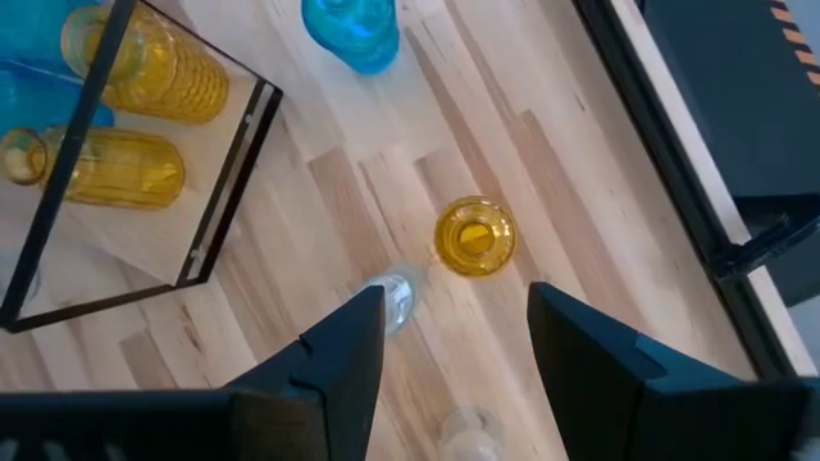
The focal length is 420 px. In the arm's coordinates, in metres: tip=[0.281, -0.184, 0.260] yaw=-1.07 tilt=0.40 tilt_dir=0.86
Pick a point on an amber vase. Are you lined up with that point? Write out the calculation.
Amber vase: pixel (474, 240)
Going straight down, the gripper lands at: (472, 259)
Gap right in the picture ≈ 0.002 m
Gap up in the picture ≈ 0.014 m
Picture right, in the arm's axes = (cos(yaw), sin(yaw)) = (cos(-1.07), sin(-1.07)) = (0.480, -0.877)
Picture up, in the arm's axes = (-sin(yaw), cos(yaw)) = (0.877, 0.480)
Move = gap right × picture right + gap up × picture up = 0.002 × (0.480, -0.877) + 0.014 × (0.877, 0.480) = (0.013, 0.005) m
Target = tip + move = (0.281, -0.184) + (0.013, 0.005) = (0.294, -0.179) m
Distance to move = √(0.013² + 0.005²) = 0.014 m
Lined up (within 0.02 m)? 0.014 < 0.02, so yes
